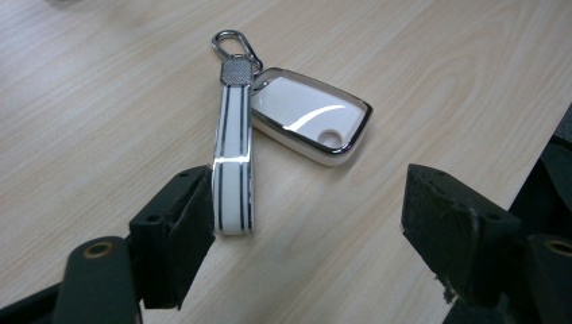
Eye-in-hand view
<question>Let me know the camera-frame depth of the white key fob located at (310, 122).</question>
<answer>150 millimetres.</answer>
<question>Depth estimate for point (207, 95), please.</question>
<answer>171 millimetres.</answer>
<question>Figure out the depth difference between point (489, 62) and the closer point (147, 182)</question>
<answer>43 millimetres.</answer>
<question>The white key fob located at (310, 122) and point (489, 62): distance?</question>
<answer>134 millimetres.</answer>
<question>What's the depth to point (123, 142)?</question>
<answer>156 millimetres.</answer>
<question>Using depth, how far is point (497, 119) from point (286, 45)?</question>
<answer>135 millimetres.</answer>
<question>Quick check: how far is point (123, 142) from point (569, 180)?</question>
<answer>356 millimetres.</answer>
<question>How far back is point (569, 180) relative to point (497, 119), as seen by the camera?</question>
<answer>90 millimetres.</answer>
